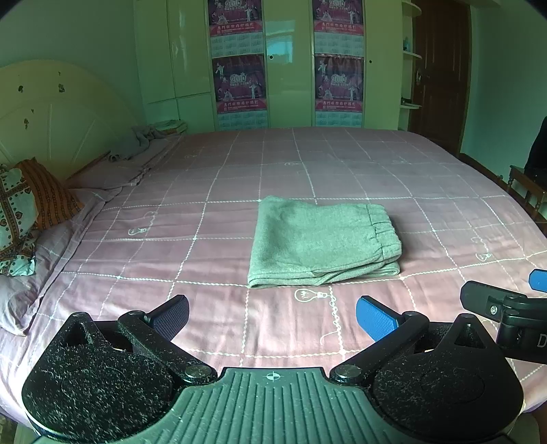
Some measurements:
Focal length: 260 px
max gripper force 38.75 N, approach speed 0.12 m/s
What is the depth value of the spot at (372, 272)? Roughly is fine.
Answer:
471 mm
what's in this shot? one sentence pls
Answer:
A gripper with black fingers is over a bed with a pale pink, line-patterned cover, and a folded grey-green cloth lies in the middle of it.
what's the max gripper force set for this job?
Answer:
38.75 N
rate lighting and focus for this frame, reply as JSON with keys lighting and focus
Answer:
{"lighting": "bright enough to see clearly", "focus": "mostly sharp"}
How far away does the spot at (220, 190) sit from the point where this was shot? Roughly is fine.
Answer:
774 mm
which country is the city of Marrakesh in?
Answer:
Marrakesh is in Morocco.
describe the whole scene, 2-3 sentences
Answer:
The view looks across a bed with a pale pinkish cover, with a folded grey-green cloth near its centre and patterned cushions on the left. Behind it are glossy pale green panels with posters on them, and a dark wooden door at the right. Black gripper parts with a bit of blue show along the bottom of the frame.
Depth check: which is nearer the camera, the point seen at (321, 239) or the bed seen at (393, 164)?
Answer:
The point seen at (321, 239)
